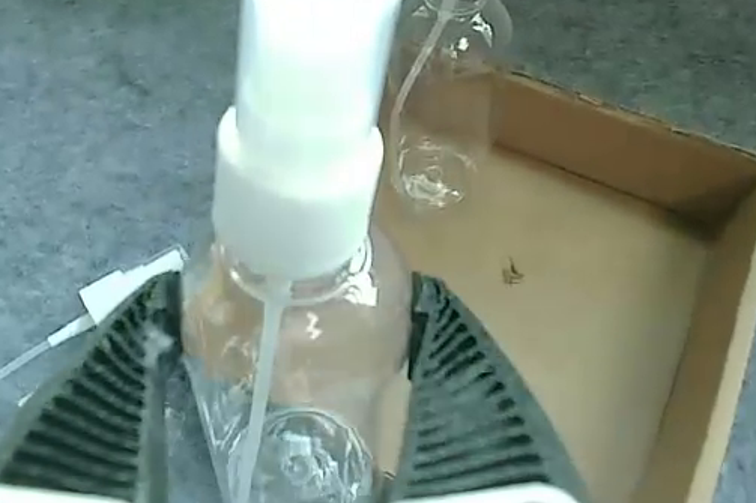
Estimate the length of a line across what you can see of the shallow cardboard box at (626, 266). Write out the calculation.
True size ≈ 13.6 cm
Edge pixels: (505, 100), (733, 411)
Apparent size = sqrt((733 - 505)^2 + (411 - 100)^2) = 386 px
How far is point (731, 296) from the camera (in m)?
0.217
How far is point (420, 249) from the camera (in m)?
0.269
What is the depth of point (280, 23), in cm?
8.3
